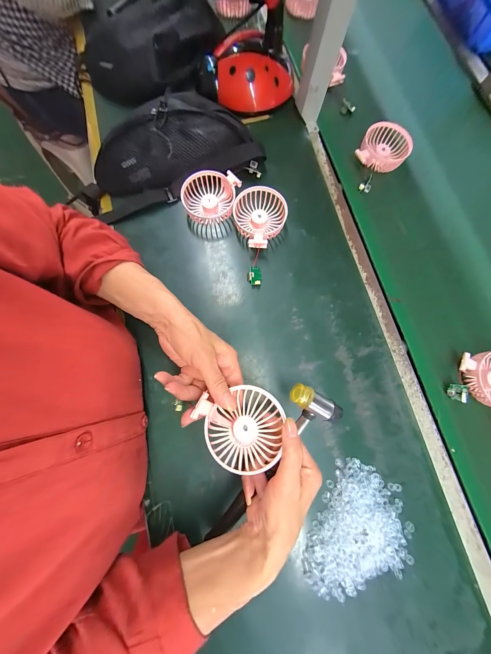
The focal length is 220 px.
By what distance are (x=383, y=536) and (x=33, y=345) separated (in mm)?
461

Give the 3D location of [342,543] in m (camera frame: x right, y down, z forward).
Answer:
(0.128, 0.287, 0.289)

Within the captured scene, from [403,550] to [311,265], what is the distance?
0.427 metres

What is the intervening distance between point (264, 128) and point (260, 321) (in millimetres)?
393

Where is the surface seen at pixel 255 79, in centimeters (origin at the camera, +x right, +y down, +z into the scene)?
(1.8, -46.0, 40.7)

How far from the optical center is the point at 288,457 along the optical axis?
0.699ft

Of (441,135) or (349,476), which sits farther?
(441,135)

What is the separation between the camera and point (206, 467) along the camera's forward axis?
12.52 inches

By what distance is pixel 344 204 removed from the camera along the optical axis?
40.7cm

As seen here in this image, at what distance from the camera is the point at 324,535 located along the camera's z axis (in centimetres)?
29.4

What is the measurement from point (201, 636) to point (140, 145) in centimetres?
61.1

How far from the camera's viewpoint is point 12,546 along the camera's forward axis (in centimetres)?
15.5

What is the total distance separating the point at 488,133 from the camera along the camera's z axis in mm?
505

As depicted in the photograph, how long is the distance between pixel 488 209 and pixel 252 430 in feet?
2.376

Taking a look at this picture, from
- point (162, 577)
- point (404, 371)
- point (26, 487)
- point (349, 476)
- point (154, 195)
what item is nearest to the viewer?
point (26, 487)

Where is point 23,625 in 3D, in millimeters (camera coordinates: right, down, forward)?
(-164, 221, 162)

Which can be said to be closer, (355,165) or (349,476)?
(349,476)

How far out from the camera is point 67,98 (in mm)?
599

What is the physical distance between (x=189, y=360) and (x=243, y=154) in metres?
0.362

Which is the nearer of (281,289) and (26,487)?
(26,487)

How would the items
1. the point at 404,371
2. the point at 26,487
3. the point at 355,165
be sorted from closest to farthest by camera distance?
the point at 26,487, the point at 404,371, the point at 355,165

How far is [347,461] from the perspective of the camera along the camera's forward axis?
1.041 ft

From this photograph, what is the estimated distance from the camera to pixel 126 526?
0.263 m
